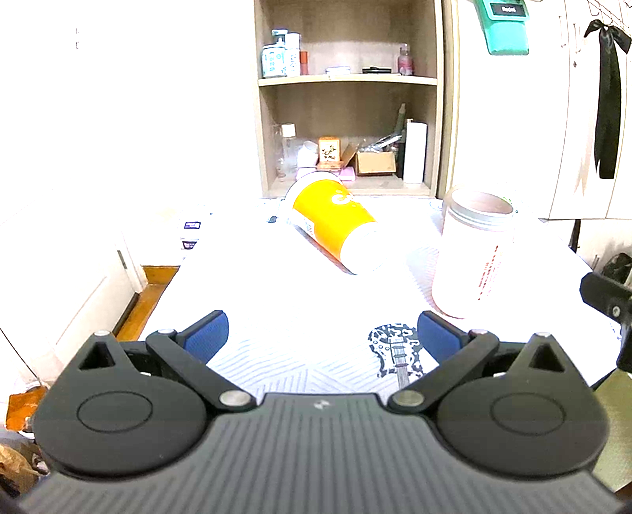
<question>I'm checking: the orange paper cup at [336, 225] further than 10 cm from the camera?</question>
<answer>Yes.</answer>
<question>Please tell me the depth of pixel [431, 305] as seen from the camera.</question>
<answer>28.3 cm.</answer>
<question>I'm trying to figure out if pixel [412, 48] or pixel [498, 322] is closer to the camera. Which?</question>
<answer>Pixel [498, 322].</answer>
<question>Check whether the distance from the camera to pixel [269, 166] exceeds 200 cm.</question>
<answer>No.</answer>
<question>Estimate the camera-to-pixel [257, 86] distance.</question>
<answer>66.6 cm.</answer>
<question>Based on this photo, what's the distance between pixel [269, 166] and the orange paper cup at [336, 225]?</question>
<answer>56.6 cm.</answer>
